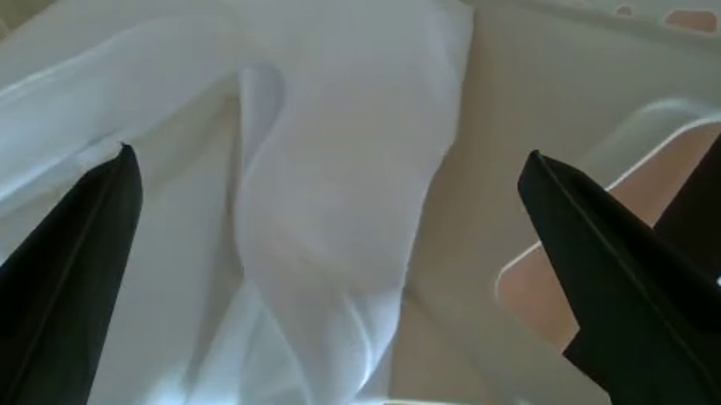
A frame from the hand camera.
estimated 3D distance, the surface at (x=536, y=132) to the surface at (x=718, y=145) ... 50.3 cm
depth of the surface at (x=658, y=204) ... 65.1 cm
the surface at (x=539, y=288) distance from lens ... 64.8 cm
